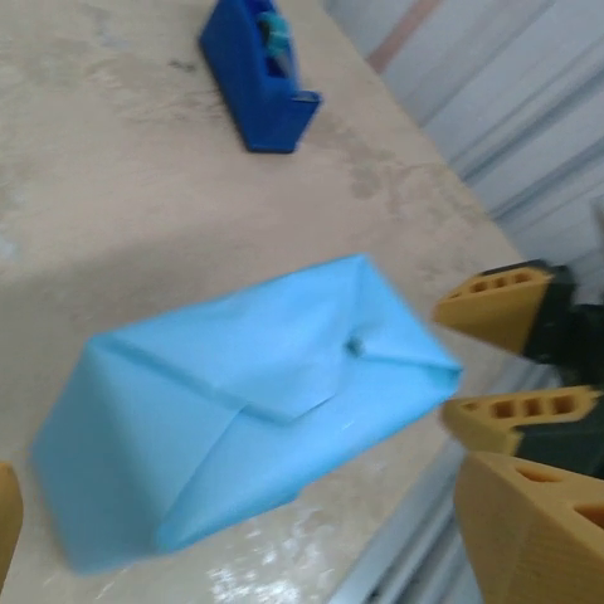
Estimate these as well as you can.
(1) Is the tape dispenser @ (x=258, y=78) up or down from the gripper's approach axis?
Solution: up
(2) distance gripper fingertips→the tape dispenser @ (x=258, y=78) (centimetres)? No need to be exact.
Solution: 43
